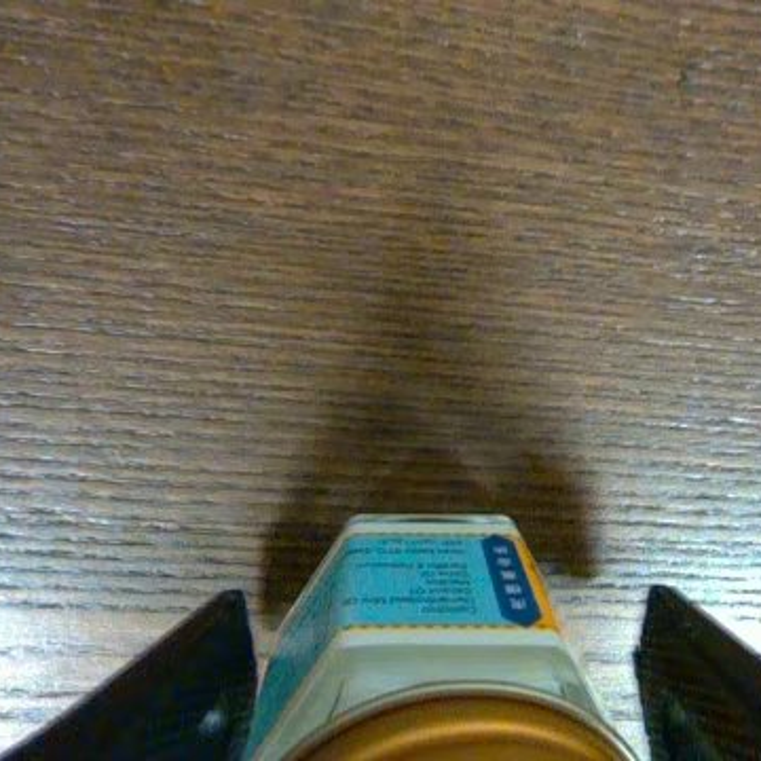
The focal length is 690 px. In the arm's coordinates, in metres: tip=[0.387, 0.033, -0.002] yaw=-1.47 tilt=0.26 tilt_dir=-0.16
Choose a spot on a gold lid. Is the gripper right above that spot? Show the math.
Gold lid: pixel (485, 728)
Going straight down, the gripper lands at: (442, 599)
Error right in the image ≈ 0.001 m
Error up in the image ≈ 0.011 m, after correcting for the viewing angle (in raw pixels, the point is below the landing spot)
Image right, in the arm's axes = (cos(yaw), sin(yaw)) = (cos(-1.47), sin(-1.47)) = (0.101, -0.995)
Image up, in the arm's axes = (-sin(yaw), cos(yaw)) = (0.995, 0.101)
Move = error right × image right + error up × image up = 0.001 × (0.101, -0.995) + 0.011 × (0.995, 0.101) = (0.011, 0.000) m
New position = tip + move = (0.387, 0.033) + (0.011, 0.000) = (0.398, 0.033) m
Distance to move = √(0.011² + 0.000²) = 0.011 m
Lined up (within 0.02 m)? 0.011 < 0.02, so yes
